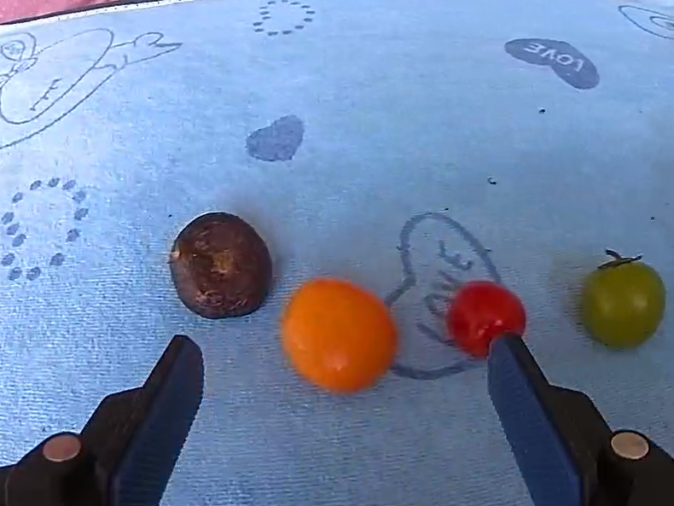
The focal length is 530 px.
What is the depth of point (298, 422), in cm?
17.0
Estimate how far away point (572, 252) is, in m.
0.227
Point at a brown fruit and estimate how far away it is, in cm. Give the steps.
Position in the image: (221, 264)
Endpoints: (215, 213), (226, 317)
Span in the image = sqrt((226 - 215)**2 + (317 - 213)**2) = 105 px
Physical span ~ 4.1 cm
Distance = focal length * physical span / span in the image = 530 * 4.1 / 105 = 20.7 cm
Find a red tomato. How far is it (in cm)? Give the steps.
Position in the image: (484, 317)
Endpoints: (449, 336), (515, 295)
Span in the image = sqrt((515 - 449)**2 + (336 - 295)**2) = 78 px
Physical span ~ 2.8 cm
Distance = focal length * physical span / span in the image = 530 * 2.8 / 78 = 19.0 cm
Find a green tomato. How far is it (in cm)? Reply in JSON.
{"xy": [622, 302], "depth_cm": 17.6}
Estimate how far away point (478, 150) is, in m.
0.278
